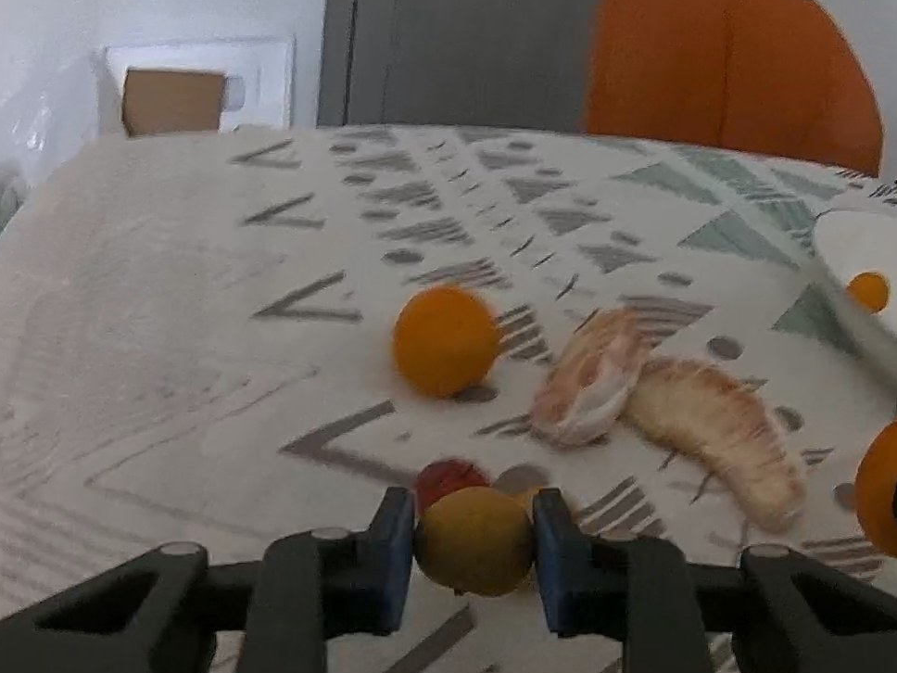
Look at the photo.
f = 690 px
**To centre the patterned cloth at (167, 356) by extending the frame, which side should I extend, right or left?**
left

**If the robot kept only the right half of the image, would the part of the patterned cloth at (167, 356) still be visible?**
no

